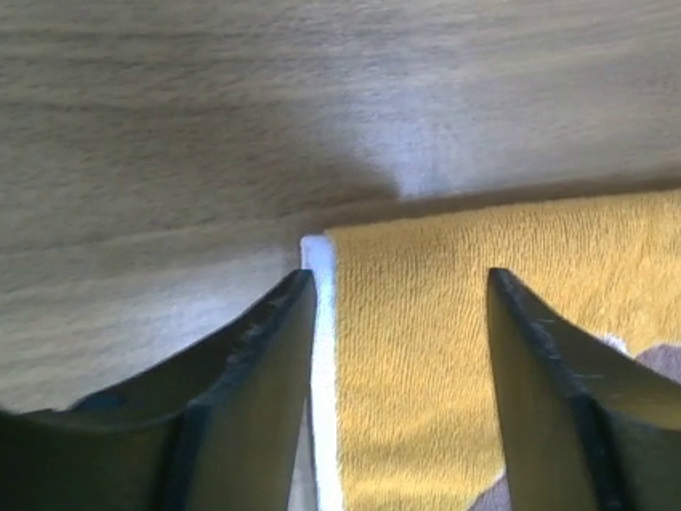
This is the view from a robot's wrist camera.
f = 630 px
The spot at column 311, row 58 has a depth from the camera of 15.0 cm.
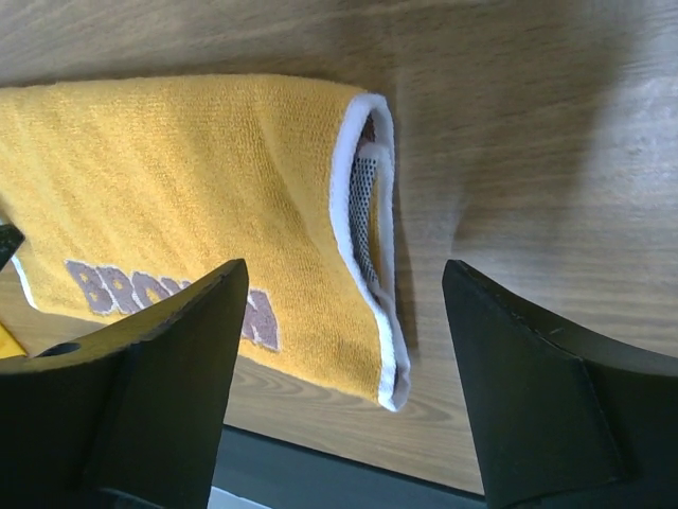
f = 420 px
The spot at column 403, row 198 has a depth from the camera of 15.6 cm.
